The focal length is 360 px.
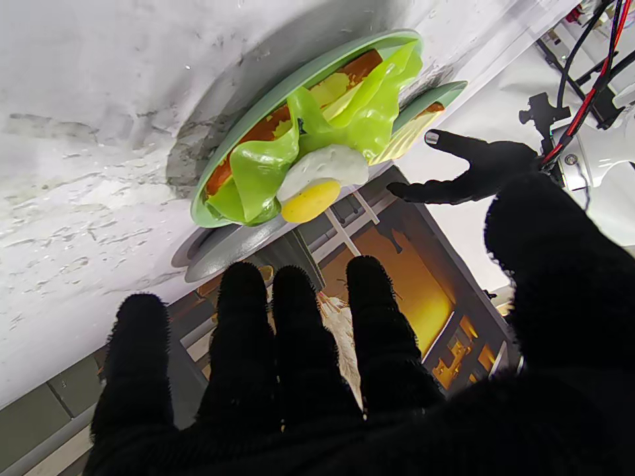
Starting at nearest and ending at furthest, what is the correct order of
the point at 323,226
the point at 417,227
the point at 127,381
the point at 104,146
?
1. the point at 127,381
2. the point at 104,146
3. the point at 323,226
4. the point at 417,227

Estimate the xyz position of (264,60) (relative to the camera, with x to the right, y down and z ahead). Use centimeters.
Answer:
(-2.3, -7.9, 15.9)

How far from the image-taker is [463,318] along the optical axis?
121.4 centimetres

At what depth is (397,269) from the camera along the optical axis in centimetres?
107.1

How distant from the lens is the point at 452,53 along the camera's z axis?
36.2 cm

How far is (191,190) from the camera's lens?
230 mm

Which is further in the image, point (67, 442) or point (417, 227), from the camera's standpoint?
point (417, 227)

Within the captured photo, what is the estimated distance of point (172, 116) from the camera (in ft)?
0.488

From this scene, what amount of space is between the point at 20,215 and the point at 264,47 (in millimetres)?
119

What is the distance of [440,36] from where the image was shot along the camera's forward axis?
29.2 cm

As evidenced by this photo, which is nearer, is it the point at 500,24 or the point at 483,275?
the point at 500,24

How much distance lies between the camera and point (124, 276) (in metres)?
0.292

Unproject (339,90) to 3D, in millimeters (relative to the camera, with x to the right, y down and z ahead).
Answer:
(13, -84, 206)

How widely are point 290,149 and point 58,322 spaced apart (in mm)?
244

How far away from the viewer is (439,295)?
3.842 ft

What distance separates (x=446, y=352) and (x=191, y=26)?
112.7 centimetres

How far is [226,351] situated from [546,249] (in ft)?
0.260

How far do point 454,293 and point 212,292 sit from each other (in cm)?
88.6

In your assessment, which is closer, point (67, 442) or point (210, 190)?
point (210, 190)

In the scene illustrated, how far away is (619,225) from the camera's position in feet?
5.748

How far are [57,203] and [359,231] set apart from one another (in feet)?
2.946

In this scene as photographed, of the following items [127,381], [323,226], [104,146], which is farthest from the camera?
[323,226]

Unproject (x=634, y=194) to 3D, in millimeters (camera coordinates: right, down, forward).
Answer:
(1514, -210, 1745)
